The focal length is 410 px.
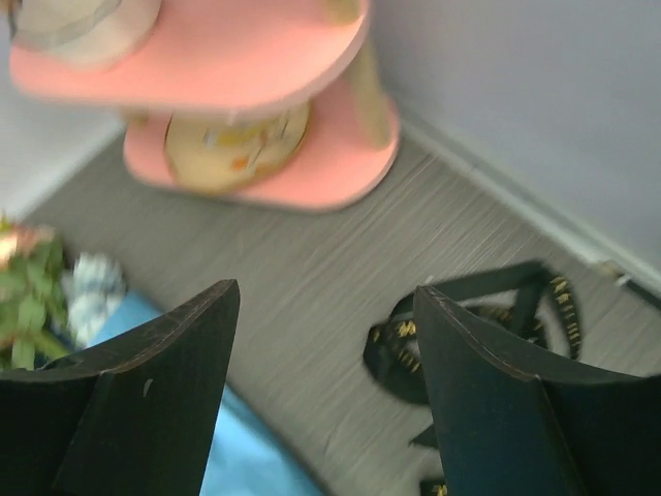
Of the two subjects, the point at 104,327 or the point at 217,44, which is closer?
the point at 217,44

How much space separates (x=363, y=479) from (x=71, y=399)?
359mm

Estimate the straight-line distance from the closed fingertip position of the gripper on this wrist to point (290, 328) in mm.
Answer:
291

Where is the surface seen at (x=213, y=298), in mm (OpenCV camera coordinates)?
(-37, 16, 126)

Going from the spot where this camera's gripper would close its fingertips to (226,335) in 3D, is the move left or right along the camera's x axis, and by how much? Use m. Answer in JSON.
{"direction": "left", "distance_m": 0.033}

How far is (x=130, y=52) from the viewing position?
35.8cm

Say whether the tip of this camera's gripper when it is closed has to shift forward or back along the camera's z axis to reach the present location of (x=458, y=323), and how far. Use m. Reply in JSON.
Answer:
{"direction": "back", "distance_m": 0.045}

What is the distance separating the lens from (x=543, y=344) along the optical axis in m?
0.362

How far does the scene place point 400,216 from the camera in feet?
1.461

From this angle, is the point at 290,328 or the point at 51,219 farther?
the point at 51,219

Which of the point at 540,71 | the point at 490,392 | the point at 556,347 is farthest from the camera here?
the point at 556,347

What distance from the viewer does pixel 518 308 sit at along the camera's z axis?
377 millimetres

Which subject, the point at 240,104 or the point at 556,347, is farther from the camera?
the point at 556,347

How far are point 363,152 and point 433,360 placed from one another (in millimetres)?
358

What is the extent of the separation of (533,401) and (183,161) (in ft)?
1.629

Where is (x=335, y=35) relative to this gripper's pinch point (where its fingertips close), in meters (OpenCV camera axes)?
(0.005, -0.175, 0.149)

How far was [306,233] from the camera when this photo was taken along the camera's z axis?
1.533 ft

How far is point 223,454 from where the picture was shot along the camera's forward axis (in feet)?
1.137

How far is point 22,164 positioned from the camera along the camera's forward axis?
603 mm

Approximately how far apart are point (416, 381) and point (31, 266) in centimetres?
46.0

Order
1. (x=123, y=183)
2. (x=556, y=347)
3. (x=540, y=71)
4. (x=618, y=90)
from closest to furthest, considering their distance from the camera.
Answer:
(x=618, y=90), (x=540, y=71), (x=556, y=347), (x=123, y=183)

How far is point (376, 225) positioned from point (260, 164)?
0.498 ft

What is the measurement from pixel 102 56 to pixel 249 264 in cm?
24.6

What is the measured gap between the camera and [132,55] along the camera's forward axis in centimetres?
35.6

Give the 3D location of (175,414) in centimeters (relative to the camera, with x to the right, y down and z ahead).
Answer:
(-3.6, 3.9, 9.3)

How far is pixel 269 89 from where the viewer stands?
29.7cm

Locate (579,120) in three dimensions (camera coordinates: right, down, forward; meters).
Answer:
(0.206, -0.106, 0.334)
